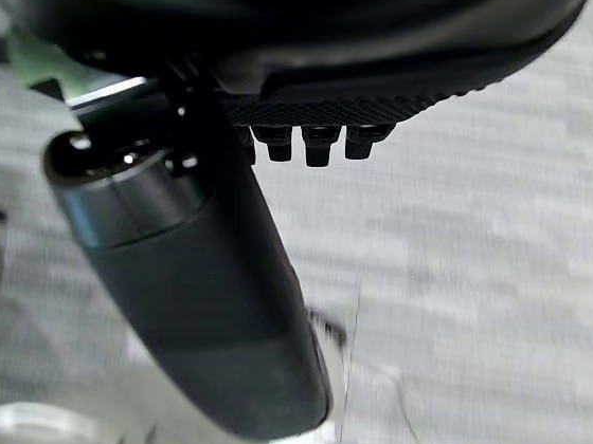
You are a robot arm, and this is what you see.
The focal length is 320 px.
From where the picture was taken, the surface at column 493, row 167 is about sixty-nine centimetres away.
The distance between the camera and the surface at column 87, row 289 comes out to sixty-seven centimetres.
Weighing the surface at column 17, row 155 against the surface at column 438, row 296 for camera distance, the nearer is the surface at column 438, row 296.
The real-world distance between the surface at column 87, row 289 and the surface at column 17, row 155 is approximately thirty-nine centimetres.
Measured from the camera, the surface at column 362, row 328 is sixty-two centimetres away.
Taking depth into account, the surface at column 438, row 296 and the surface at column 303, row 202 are thirty-three centimetres apart.
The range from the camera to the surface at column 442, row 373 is fifty-nine centimetres.
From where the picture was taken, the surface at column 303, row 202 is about sixty-nine centimetres away.
